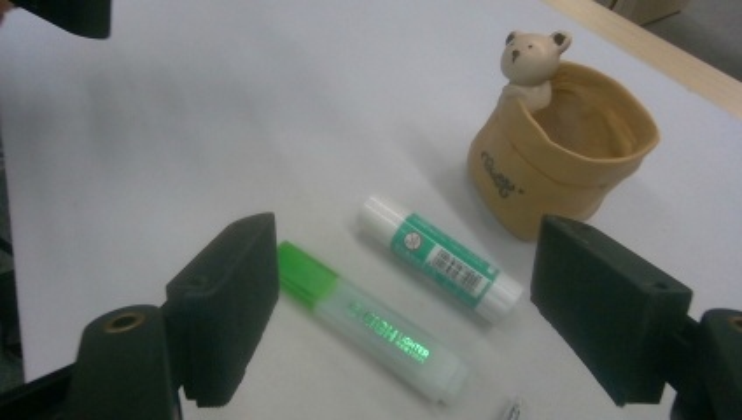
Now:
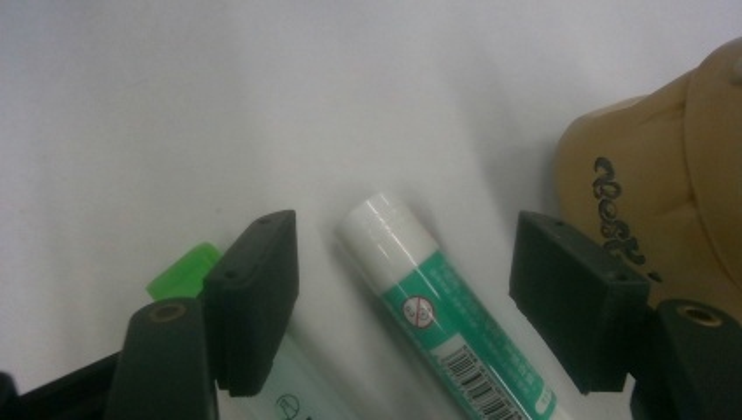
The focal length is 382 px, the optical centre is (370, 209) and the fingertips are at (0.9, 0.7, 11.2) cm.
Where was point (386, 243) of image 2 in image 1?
[385, 213]
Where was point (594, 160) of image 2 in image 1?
[480, 153]
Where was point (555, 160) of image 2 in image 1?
[467, 167]
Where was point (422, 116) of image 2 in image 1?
[388, 162]
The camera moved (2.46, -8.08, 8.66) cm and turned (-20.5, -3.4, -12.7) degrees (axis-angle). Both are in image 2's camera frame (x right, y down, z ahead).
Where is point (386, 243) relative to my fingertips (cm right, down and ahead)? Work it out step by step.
In image 1: (385, 213)
Lens distortion: small
With the camera's turn undone = (385, 213) rotated by (20.5, 3.4, 12.7) degrees = (424, 78)
Disparity in y = 78 - 243 = -165 px
Pixels from centre = 78 - 209 = -131 px
Depth = (focal length · move down - pixels from centre · move ahead) / disparity = (382 · (-8.08) - (-131) · 8.66) / (-165) = (-3086.56 - (-1134.46)) / (-165) = -1952.1 / (-165) = 11.8 cm
Right of the camera = (x - centre x) · depth / focal length = (386 - 370) · 11.8 / 382 = 0.5 cm
Down from the camera = (y - centre y) · depth / focal length = (243 - 209) · 11.8 / 382 = 1.1 cm
From the fingertips = (right, down, depth) - fingertips = (0.5, 1.1, 11.8) - (0.9, 0.7, 11.2) = (-0.4, 0.4, 0.6) cm
Between the fingers? maybe
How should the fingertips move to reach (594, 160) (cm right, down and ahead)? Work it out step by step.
In image 1: (480, 153)
Lens distortion: small
With the camera's turn undone = (480, 153) rotated by (20.5, 3.4, 12.7) degrees = (547, 31)
Disparity in y = 31 - 160 = -129 px
Pixels from centre = 31 - 209 = -178 px
Depth = (focal length · move down - pixels from centre · move ahead) / disparity = (382 · (-8.08) - (-178) · 8.66) / (-129) = (-3086.56 - (-1541.48)) / (-129) = -1545.08 / (-129) = 12.0 cm
Right of the camera = (x - centre x) · depth / focal length = (594 - 370) · 12.0 / 382 = 7.0 cm
Down from the camera = (y - centre y) · depth / focal length = (160 - 209) · 12.0 / 382 = -1.5 cm
From the fingertips = (right, down, depth) - fingertips = (7.0, -1.5, 12.0) - (0.9, 0.7, 11.2) = (6.1, -2.2, 0.8) cm
Between the fingers? no
